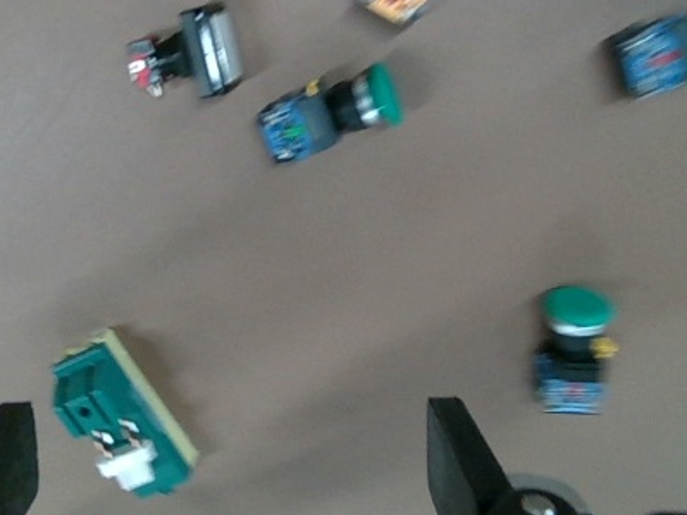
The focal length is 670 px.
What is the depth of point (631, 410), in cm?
44.1
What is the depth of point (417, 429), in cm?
46.5
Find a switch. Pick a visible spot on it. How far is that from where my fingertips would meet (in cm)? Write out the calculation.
Where the fingertips would meet: pixel (232, 410), depth: about 16.4 cm
Switch: pixel (126, 414), depth: about 44.5 cm
Forward = object depth - fingertip depth = 44.5 - 16.4 = 28.1 cm
Right of the fingertips: about -8.9 cm
Down from the fingertips: about 10.5 cm
Distance = sqrt(forward^2 + right^2 + down^2) = sqrt(28.1^2 + (-8.9)^2 + 10.5^2) = 31.3 cm
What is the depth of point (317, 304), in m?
0.444
